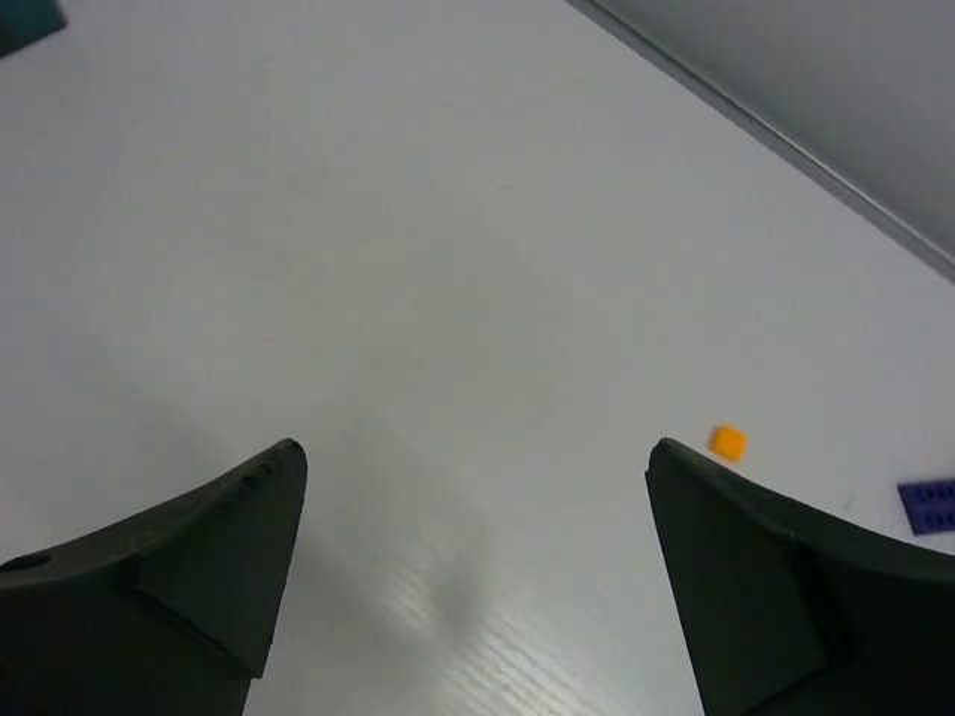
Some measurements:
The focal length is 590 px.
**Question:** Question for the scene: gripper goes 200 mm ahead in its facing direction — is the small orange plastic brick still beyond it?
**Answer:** No.

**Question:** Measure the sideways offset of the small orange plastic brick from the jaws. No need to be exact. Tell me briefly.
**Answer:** Should be 147 mm right.

